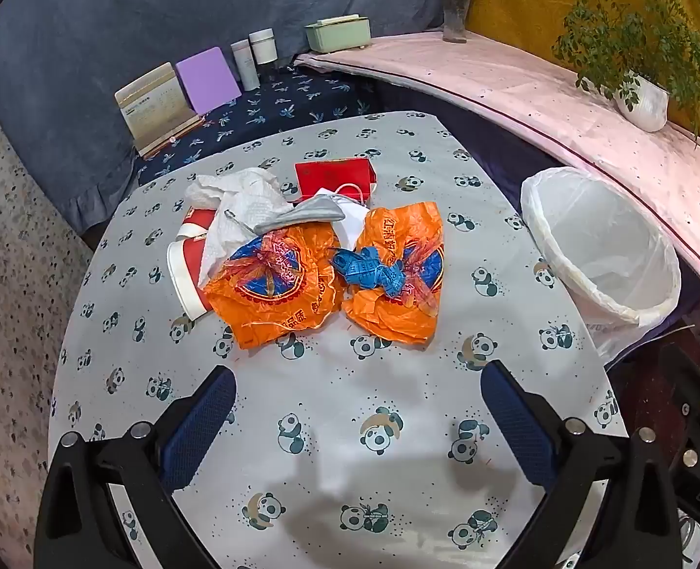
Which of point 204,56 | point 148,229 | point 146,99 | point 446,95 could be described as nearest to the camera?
point 148,229

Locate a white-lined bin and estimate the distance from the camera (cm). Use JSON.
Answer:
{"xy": [604, 248], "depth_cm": 36.7}

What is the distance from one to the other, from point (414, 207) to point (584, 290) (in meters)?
0.197

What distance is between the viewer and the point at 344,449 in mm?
204

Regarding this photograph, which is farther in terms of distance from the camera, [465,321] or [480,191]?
[480,191]

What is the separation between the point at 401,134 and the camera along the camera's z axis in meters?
0.442

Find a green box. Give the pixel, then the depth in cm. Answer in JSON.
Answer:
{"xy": [337, 33], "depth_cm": 69.9}

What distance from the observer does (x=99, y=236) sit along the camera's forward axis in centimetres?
72.3

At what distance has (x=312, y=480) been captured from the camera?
0.192 meters

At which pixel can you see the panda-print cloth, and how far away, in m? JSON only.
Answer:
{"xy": [334, 423], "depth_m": 0.217}

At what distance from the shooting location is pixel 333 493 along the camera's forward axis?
0.606ft

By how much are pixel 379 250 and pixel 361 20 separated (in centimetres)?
90.3

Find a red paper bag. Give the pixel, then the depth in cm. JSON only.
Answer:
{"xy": [334, 177], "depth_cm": 34.9}

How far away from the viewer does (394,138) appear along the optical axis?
0.435 metres

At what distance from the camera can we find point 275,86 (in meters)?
0.809

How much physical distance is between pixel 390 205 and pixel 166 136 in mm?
727

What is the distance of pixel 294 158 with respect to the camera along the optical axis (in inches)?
17.22

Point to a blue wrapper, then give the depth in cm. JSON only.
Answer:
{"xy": [369, 270], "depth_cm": 25.3}

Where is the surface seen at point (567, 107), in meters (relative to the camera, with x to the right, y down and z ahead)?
(0.462, -0.375, 0.430)

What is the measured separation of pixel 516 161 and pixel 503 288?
500 millimetres

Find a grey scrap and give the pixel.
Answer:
(305, 211)

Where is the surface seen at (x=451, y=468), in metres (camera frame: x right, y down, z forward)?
(0.074, 0.137, 0.183)

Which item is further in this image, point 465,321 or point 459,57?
point 459,57
